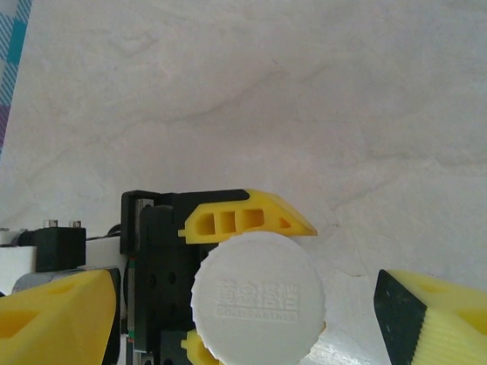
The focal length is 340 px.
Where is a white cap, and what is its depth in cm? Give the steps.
Position in the image: (257, 300)
Endpoints: (192, 299), (324, 299)
Span in pixels = 324 - 192 = 132 px
Real span ≈ 3.9 cm
Depth = focal length · real span / span in pixels = 340 · 3.9 / 132 = 10.0 cm
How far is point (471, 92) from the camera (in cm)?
31.8
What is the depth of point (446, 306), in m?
0.07
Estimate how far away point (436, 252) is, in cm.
31.9
